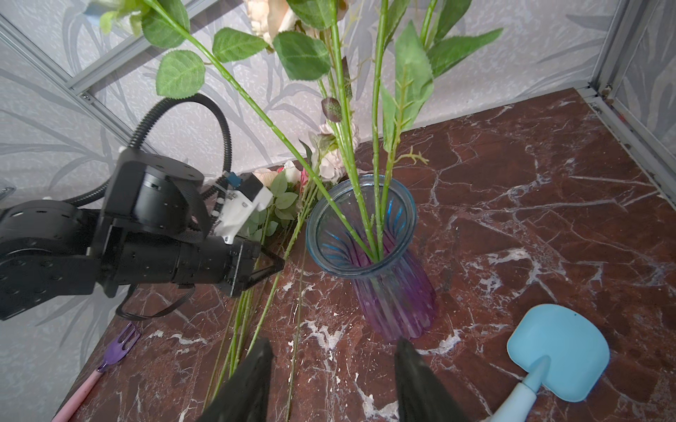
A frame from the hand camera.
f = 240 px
Compared with the light blue shovel, is the vase on the right or the left in the picture?
left
If the gripper moves 300 millimeters straight forward, do its fingertips overshoot the position level with the vase? Reply YES or NO.
YES
